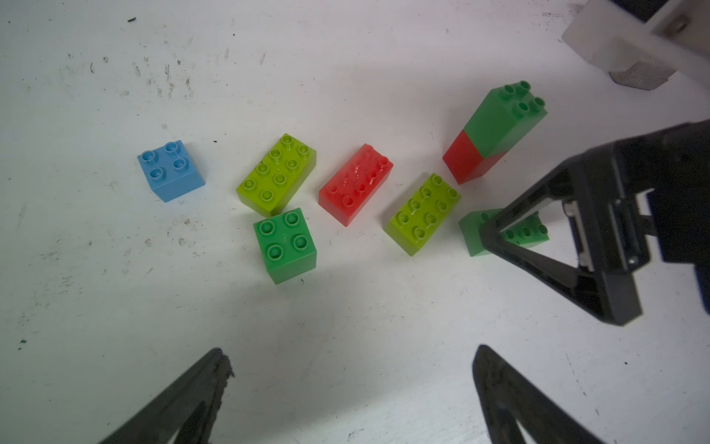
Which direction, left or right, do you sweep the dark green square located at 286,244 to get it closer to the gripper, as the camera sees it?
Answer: Right
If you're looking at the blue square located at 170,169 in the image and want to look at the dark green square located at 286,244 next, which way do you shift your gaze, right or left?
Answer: Right
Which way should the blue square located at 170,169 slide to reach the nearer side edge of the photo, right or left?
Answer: Left
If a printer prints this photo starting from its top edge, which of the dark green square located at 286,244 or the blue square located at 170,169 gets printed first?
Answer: The blue square
